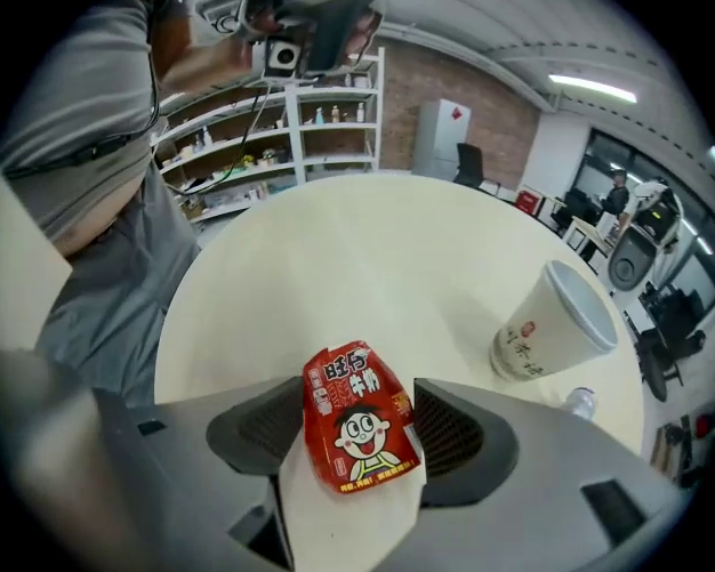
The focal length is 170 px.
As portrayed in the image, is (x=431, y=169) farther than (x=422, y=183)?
Yes

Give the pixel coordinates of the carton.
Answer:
(356,423)

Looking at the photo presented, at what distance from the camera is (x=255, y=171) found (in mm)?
1638

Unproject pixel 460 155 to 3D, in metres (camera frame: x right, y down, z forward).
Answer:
(1.308, -1.663, 1.740)

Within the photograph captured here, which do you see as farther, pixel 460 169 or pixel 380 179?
pixel 460 169

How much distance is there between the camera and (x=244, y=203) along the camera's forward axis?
195.3 cm

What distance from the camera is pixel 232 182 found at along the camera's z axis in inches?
79.39

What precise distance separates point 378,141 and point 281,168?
121.0 cm

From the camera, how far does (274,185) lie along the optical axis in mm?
2256

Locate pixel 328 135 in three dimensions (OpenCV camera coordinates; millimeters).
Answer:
(-411, -2201, 2072)

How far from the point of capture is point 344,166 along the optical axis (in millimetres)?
2406

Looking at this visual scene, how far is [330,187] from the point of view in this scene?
1.485 feet

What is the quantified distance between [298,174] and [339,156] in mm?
576

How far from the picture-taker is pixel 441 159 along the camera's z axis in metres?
2.053

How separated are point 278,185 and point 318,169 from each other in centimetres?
65.0

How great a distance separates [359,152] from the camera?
2332mm

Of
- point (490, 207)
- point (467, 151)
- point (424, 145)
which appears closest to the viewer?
point (490, 207)

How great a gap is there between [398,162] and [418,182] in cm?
268.3
